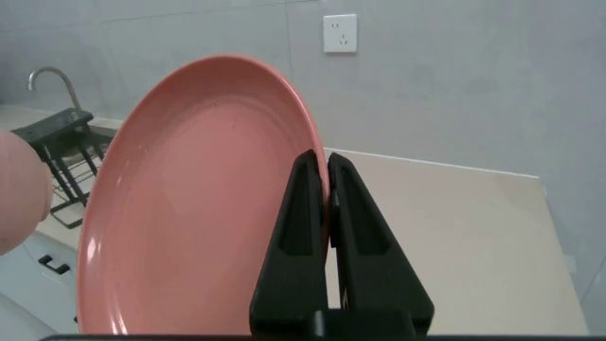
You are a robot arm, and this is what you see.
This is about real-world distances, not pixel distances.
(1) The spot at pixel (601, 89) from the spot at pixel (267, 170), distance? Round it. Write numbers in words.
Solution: Thirty inches
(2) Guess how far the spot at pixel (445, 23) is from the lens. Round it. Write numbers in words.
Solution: Twenty-five inches
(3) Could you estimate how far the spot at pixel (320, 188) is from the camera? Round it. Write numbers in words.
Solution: Four inches
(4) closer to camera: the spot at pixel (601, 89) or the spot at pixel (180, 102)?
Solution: The spot at pixel (180, 102)
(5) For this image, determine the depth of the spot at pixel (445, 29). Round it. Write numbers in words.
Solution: Twenty-six inches
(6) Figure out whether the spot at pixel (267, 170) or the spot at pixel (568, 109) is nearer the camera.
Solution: The spot at pixel (267, 170)
